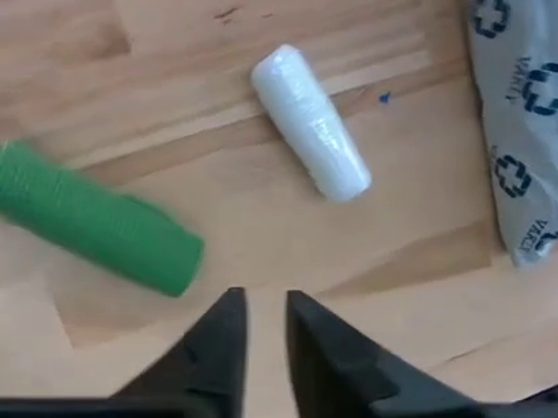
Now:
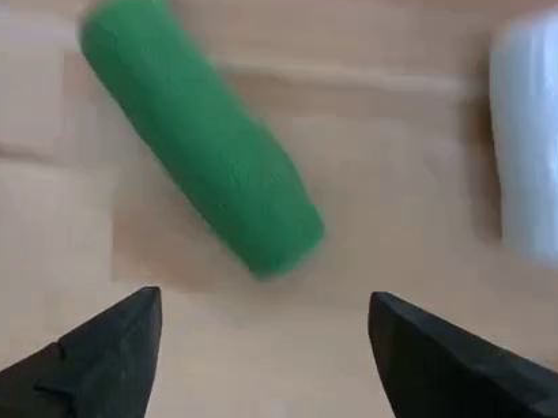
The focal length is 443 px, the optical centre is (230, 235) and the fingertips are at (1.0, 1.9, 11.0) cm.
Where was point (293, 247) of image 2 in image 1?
[191, 265]
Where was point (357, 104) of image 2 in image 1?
[185, 148]
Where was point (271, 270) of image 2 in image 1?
[183, 287]
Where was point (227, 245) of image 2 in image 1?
[144, 285]
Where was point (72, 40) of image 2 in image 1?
out of view
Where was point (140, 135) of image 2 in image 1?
[45, 238]
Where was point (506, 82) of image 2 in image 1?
[271, 100]
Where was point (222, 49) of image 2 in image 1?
[77, 153]
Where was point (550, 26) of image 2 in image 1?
[277, 60]
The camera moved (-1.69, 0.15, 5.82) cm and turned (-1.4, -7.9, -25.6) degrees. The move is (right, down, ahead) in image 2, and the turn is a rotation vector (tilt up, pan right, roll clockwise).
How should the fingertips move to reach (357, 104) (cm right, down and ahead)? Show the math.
Match in image 1: (185, 148)
Lens distortion: small
Corrected for the turn = (185, 148) rotated by (1.4, 7.9, 25.6) degrees = (289, 139)
Disparity in x = 289 - 357 = -68 px
Pixels from centre = 289 - 230 = 59 px
Depth = (focal length · move right - pixels from centre · move ahead) / disparity = (443 · (-1.69) - 59 · 5.82) / (-68) = (-748.67 - 343.38) / (-68) = -1092.05 / (-68) = 16.1 cm
Right of the camera = (x - centre x) · depth / focal length = (357 - 230) · 16.1 / 443 = 4.6 cm
Down from the camera = (y - centre y) · depth / focal length = (104 - 235) · 16.1 / 443 = -4.8 cm
From the fingertips = (right, down, depth) - fingertips = (4.6, -4.8, 16.1) - (1.0, 1.9, 11.0) = (3.6, -6.7, 5.1) cm
Between the fingers? no
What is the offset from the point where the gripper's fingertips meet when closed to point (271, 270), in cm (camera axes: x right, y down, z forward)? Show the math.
Match in image 1: (183, 287)
Lens distortion: small
Corrected for the turn = (183, 287) rotated by (1.4, 7.9, 25.6) degrees = (227, 264)
Disparity in x = 227 - 271 = -44 px
Pixels from centre = 227 - 230 = -3 px
Depth = (focal length · move right - pixels from centre · move ahead) / disparity = (443 · (-1.69) - (-3) · 5.82) / (-44) = (-748.67 - (-17.46)) / (-44) = -731.21 / (-44) = 16.6 cm
Right of the camera = (x - centre x) · depth / focal length = (271 - 230) · 16.6 / 443 = 1.5 cm
Down from the camera = (y - centre y) · depth / focal length = (270 - 235) · 16.6 / 443 = 1.3 cm
From the fingertips = (right, down, depth) - fingertips = (1.5, 1.3, 16.6) - (1.0, 1.9, 11.0) = (0.5, -0.6, 5.6) cm
Between the fingers? no
